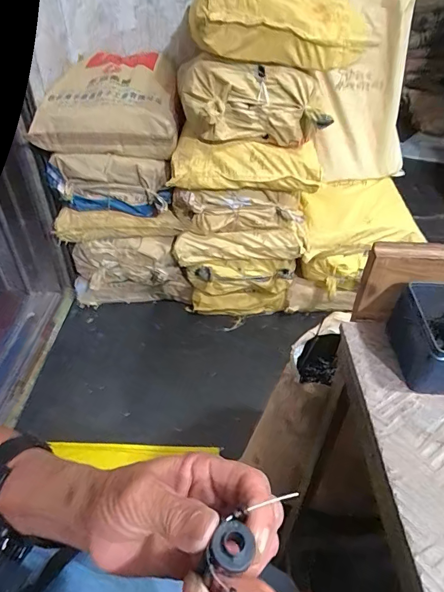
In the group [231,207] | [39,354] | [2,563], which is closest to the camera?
[2,563]

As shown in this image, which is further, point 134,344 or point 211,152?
point 134,344

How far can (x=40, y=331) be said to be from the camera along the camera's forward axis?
1.50 meters

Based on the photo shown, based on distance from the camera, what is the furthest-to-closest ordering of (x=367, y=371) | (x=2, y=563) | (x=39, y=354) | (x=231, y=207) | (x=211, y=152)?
(x=39, y=354)
(x=231, y=207)
(x=211, y=152)
(x=367, y=371)
(x=2, y=563)

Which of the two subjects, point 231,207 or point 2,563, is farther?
point 231,207

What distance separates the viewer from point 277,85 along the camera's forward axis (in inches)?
41.20

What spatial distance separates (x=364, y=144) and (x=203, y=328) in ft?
2.97

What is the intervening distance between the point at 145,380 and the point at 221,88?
0.93 meters

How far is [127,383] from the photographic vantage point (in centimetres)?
134.9

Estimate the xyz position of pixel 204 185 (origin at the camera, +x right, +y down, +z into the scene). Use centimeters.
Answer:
(-5.2, -34.1, 121.3)

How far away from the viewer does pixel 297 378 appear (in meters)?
0.56

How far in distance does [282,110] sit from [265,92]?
0.220 ft

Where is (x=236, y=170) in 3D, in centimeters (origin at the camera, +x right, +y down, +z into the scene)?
(4.2, -37.7, 118.8)

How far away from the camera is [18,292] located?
5.380 feet

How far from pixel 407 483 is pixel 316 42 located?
99.9 cm

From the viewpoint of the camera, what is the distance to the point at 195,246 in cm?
141.5

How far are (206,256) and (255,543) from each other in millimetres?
1284

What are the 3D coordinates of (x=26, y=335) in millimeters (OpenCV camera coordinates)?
(-751, 151, 1512)

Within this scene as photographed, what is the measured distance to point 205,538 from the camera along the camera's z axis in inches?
6.81

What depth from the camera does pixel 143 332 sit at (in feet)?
4.95

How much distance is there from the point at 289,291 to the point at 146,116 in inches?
32.75

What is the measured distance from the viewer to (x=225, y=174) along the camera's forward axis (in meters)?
1.19

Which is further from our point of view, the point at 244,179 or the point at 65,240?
the point at 65,240
